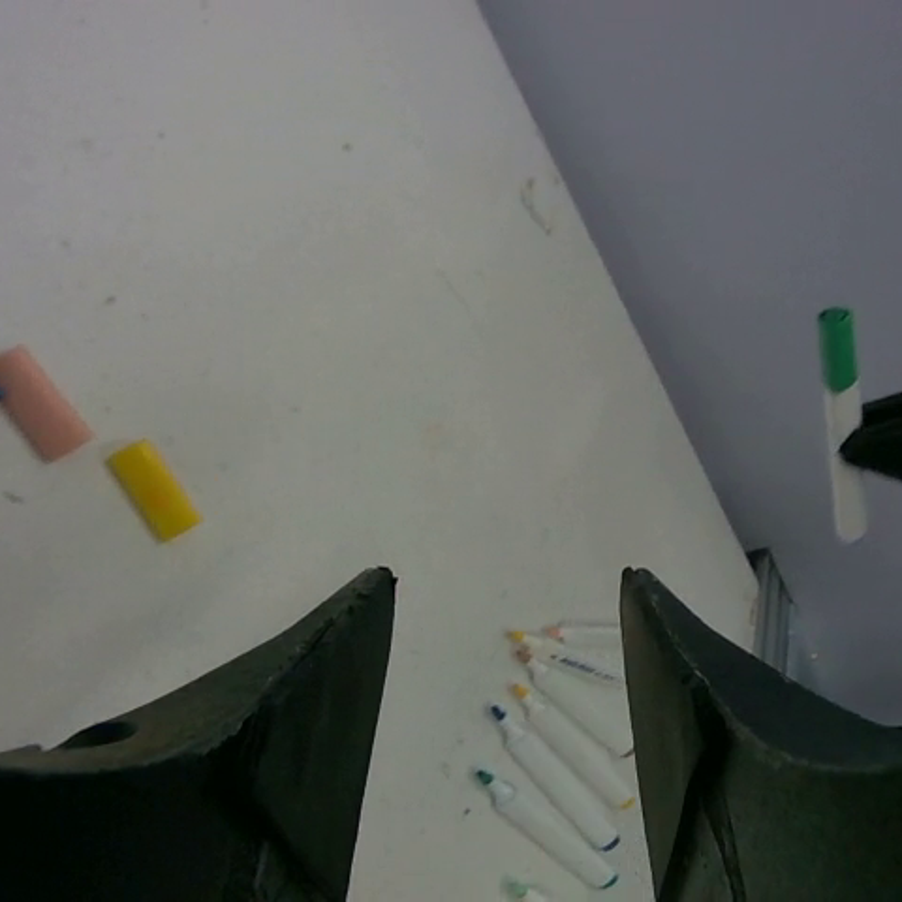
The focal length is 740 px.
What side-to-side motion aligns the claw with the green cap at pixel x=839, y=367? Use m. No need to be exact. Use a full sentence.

The TCP must translate sideways to align with the green cap at pixel x=839, y=367, by 0.11 metres to the right.

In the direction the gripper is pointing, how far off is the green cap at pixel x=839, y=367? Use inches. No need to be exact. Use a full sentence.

Only counting the approach direction, the green cap at pixel x=839, y=367 is forward of the fingertip plane by 4 inches.

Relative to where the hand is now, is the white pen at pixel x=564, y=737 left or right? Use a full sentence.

Measured against the claw, the white pen at pixel x=564, y=737 lies right.

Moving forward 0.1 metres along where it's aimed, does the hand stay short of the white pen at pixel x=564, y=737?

no

